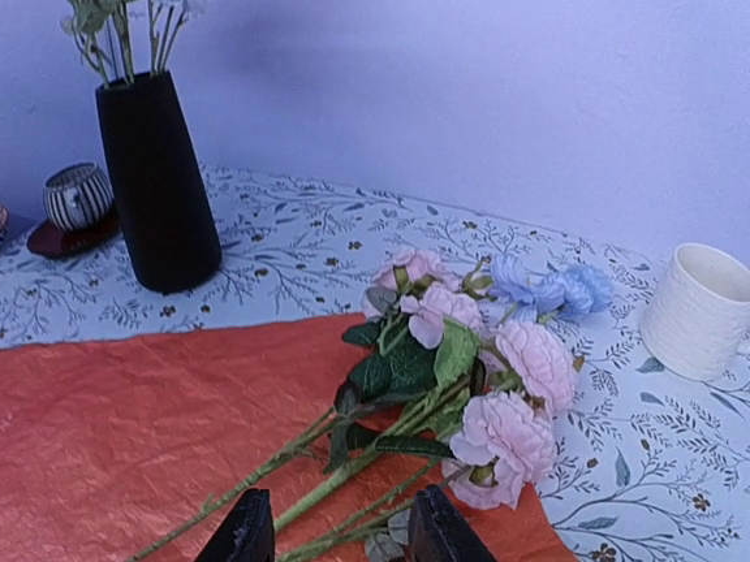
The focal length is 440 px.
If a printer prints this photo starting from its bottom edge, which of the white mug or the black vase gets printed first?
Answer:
the white mug
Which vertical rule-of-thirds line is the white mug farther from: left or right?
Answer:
left
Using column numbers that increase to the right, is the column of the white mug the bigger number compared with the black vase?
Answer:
yes
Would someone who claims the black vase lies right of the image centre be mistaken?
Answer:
yes
